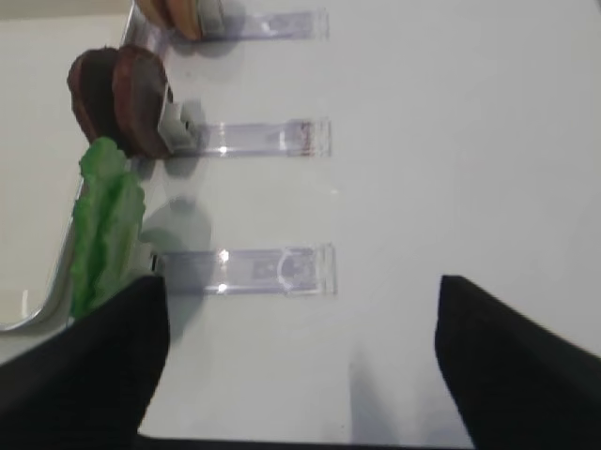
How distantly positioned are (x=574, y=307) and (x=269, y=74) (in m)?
0.323

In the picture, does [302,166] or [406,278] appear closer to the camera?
[406,278]

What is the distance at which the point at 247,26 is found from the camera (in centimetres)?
48.3

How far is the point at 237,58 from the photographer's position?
0.461 m

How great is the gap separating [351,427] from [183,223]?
19.7cm

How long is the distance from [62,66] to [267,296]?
1.090 ft

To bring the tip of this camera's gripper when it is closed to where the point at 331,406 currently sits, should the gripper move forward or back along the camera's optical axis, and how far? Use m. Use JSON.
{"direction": "forward", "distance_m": 0.178}

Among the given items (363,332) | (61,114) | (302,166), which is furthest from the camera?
(61,114)

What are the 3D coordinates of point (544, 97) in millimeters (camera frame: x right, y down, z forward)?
(213, -100, 408)

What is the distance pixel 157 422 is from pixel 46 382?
0.267m

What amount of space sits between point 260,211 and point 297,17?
9.23 inches

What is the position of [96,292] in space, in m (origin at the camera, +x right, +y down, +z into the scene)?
(-0.115, 0.045, 0.257)

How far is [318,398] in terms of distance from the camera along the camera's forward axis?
0.994ft

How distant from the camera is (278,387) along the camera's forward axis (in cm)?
30.8

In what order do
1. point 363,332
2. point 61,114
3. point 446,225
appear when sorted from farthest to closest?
point 61,114 → point 446,225 → point 363,332

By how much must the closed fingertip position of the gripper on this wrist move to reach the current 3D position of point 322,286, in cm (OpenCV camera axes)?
(1.5, 3.1, 21.6)

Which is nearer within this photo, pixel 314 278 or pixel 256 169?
pixel 314 278

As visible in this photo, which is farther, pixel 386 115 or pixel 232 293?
pixel 386 115

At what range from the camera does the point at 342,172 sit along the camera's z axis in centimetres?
38.6

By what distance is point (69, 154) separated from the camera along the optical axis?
1.362 ft

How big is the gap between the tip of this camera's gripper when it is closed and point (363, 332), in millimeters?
211

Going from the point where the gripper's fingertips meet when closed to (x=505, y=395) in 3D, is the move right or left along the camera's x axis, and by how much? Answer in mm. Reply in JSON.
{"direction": "right", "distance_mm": 38}

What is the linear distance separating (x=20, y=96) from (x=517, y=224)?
0.470 m

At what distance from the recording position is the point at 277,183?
0.385m

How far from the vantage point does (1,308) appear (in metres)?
0.348

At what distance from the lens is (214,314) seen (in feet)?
1.100

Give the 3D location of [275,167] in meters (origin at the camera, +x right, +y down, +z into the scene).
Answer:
(-0.024, -0.037, 0.393)
